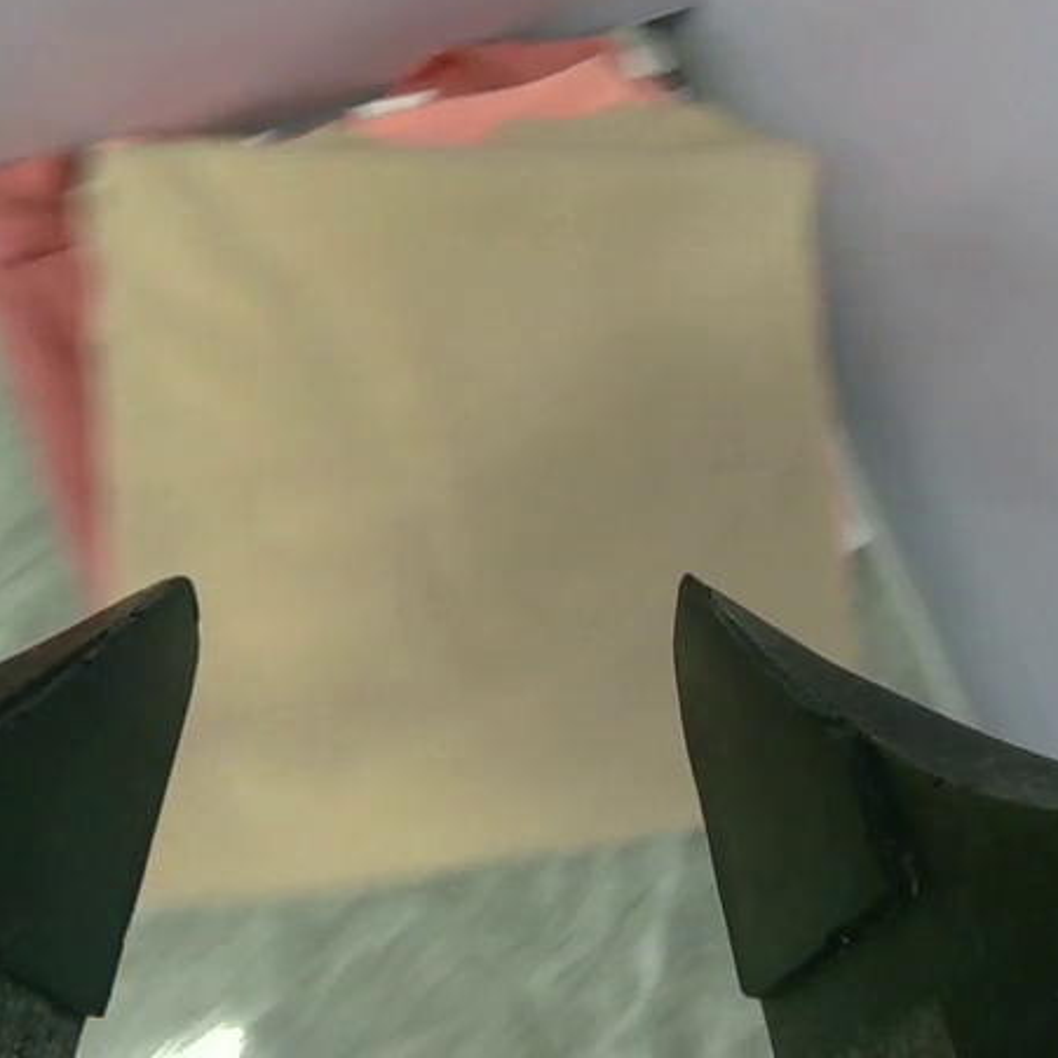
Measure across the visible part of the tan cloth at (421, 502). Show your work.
Real size ≈ 23.7 cm
Opposite edges: (113, 528), (826, 470)
Apparent size = √((826 - 113)² + (528 - 470)²) = 715 px
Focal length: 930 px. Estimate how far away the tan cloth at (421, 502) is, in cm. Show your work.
Depth = focal length × real size / apparent size = 930 × 23.7 / 715 = 30.8 cm
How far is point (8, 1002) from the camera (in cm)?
8.9
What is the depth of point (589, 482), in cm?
29.4
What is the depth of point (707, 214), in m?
0.309
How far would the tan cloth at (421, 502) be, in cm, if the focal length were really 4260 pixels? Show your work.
Depth = focal length × real size / apparent size = 4260 × 23.7 / 715 = 141.2 cm
